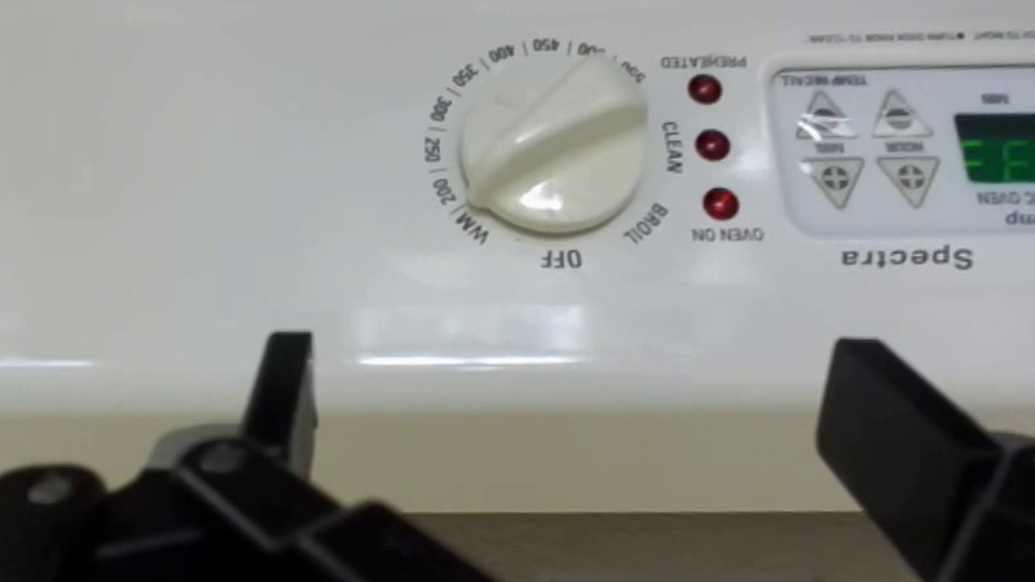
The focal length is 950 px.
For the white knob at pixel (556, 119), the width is 50 mm.
